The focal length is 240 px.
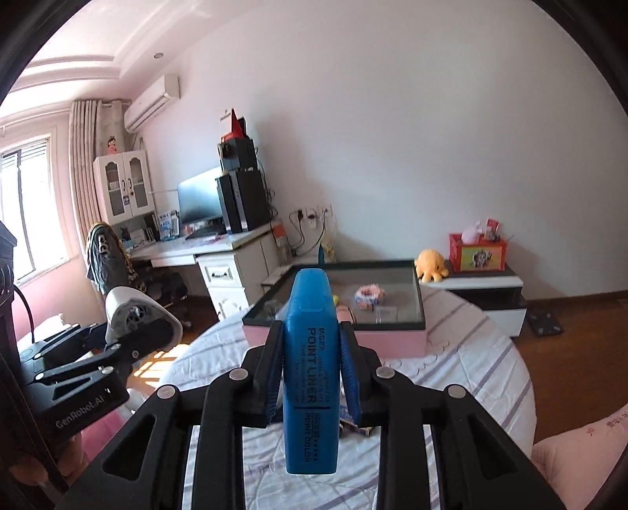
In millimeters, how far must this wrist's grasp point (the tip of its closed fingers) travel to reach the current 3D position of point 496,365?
282

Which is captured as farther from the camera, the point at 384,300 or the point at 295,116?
the point at 295,116

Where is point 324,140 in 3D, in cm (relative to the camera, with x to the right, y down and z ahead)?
(9.2, -79.7, 134.8)

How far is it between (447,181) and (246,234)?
1.21 meters

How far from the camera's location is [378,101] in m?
1.14

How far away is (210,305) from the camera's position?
7.182 ft

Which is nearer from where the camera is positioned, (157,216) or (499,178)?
(499,178)

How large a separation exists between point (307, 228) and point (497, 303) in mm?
1251

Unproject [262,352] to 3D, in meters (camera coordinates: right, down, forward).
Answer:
(-0.018, 0.033, 0.091)

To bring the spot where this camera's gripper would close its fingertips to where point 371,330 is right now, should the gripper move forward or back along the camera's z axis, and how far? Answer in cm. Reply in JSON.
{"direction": "forward", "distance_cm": 17.8}

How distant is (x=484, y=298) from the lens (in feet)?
3.29

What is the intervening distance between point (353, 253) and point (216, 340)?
125.0 cm

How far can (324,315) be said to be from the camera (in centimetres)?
10.6

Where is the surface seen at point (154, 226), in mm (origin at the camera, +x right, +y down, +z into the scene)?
(-1635, -447, 2155)

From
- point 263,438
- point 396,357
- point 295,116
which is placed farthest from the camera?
point 295,116

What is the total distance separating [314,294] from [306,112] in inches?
61.40

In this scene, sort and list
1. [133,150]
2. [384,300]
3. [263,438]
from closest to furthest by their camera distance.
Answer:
[263,438]
[384,300]
[133,150]

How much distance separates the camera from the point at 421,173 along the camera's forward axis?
4.004 ft

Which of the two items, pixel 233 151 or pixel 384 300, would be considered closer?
pixel 384 300

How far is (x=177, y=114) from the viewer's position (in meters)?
1.63

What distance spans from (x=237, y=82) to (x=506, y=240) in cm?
216.9

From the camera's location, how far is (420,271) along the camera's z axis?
117.2 cm

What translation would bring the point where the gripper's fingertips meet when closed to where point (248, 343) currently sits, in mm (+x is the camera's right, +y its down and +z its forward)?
(-108, 95, 272)

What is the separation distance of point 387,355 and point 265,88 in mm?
1759

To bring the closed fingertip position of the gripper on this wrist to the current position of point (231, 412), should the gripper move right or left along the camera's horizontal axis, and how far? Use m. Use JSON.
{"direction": "left", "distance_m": 0.023}

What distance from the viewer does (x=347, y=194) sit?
4.680ft

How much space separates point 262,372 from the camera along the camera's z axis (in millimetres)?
78
